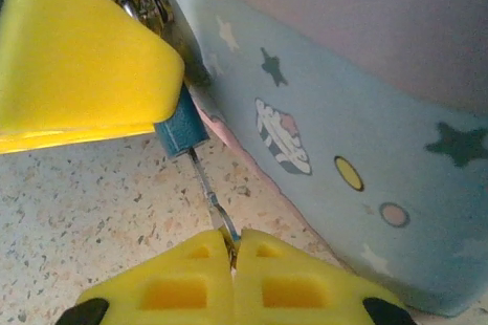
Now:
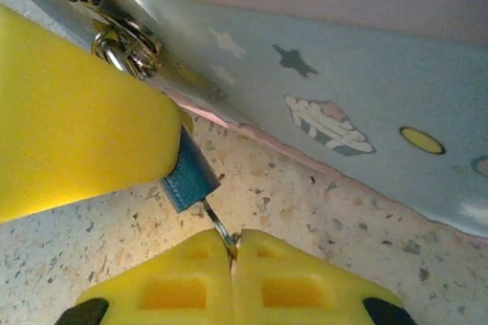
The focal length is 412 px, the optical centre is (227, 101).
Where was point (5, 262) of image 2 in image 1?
[50, 222]
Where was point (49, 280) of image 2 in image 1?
[98, 240]
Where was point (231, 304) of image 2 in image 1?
on the gripper
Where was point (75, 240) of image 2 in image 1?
[124, 208]
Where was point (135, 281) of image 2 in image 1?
on the gripper
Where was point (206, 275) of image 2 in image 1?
on the gripper
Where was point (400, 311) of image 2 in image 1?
on the gripper
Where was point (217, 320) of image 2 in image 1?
on the gripper
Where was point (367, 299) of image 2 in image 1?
on the gripper
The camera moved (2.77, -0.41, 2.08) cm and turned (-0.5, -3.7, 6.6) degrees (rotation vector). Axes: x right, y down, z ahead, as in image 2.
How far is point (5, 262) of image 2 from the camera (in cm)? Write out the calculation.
Same point in image 1: (50, 222)
Lens distortion: small
Without the rotation = (50, 222) rotated by (0.5, 3.7, -6.6) degrees = (95, 233)
Shift in x = 95 - 5 = 90 px
Pixels from centre = 95 - 227 = -132 px
Depth = (focal length * move right - pixels from centre * move ahead) / shift = (412 * 2.77 - (-132) * 2.08) / 90 = (1141.24 - (-274.56)) / 90 = 1415.8 / 90 = 15.7 cm
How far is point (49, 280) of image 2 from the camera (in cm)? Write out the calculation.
Same point in image 1: (98, 240)
Lens distortion: small
Without the rotation = (98, 240) rotated by (0.5, 3.7, -6.6) degrees = (143, 246)
Shift in x = 143 - 49 = 94 px
Pixels from centre = 143 - 227 = -84 px
Depth = (focal length * move right - pixels from centre * move ahead) / shift = (412 * 2.77 - (-84) * 2.08) / 94 = (1141.24 - (-174.72)) / 94 = 1315.96 / 94 = 14.0 cm
